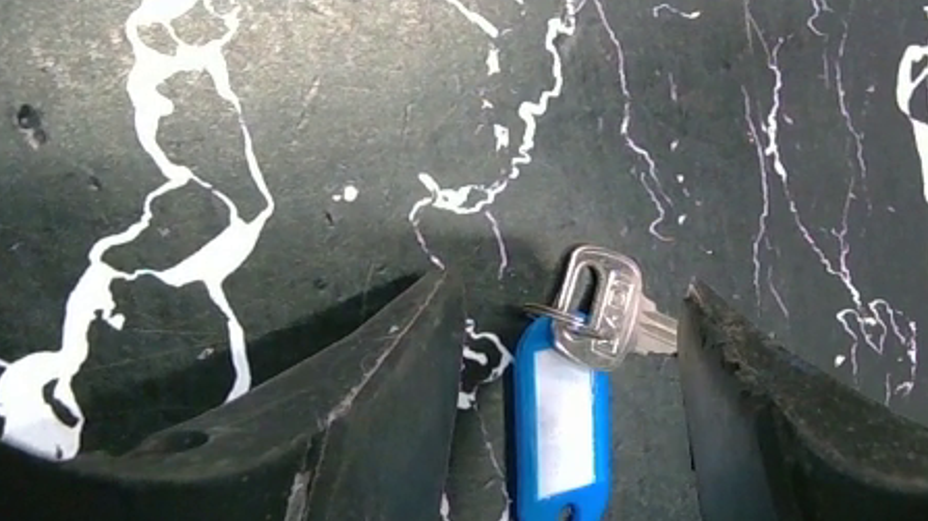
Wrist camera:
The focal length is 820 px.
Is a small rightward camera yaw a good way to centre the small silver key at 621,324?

Yes

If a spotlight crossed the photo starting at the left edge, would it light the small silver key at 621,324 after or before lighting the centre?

After

